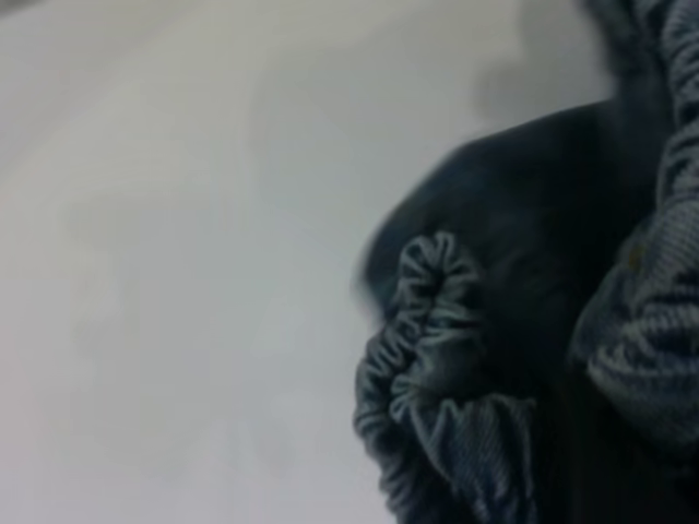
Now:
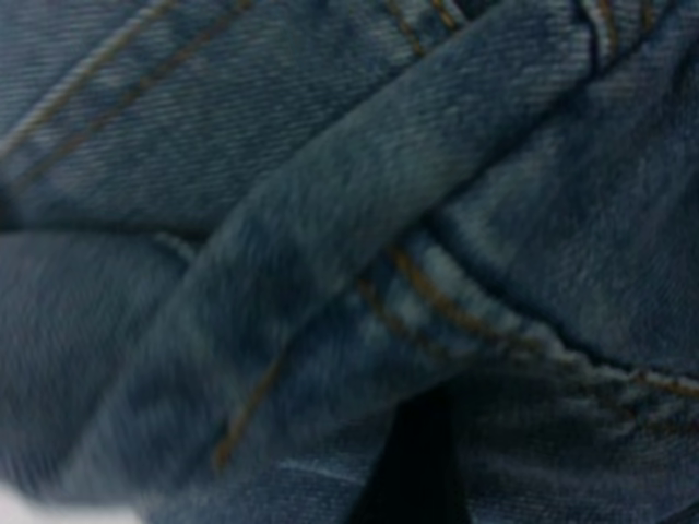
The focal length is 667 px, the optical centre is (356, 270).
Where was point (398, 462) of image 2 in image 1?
on the gripper
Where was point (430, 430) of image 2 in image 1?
on the gripper
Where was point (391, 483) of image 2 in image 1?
on the gripper
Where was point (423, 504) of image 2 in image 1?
on the gripper
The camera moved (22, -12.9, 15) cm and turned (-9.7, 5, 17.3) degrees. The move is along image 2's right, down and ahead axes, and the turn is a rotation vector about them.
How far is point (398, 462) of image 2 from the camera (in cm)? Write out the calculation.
In image 1: it moves with the camera, so can't triangulate
Estimated depth: about 9.4 cm
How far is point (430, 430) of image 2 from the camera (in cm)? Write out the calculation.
In image 1: it moves with the camera, so can't triangulate
Estimated depth: about 10.2 cm
